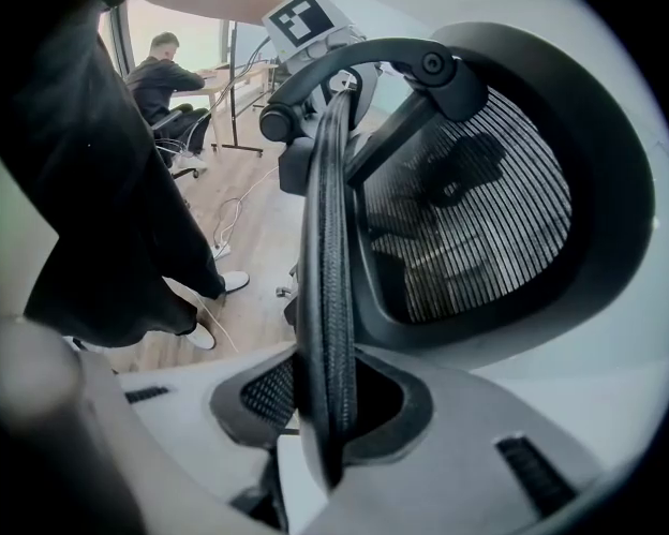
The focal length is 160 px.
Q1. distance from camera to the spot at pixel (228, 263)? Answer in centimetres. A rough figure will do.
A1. 101 centimetres

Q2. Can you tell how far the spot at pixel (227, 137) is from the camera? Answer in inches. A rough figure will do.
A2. 52 inches

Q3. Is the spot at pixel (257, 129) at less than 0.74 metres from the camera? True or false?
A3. False

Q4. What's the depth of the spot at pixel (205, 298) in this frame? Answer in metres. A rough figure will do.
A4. 0.87 metres

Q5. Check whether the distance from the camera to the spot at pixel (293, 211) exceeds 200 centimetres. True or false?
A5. False

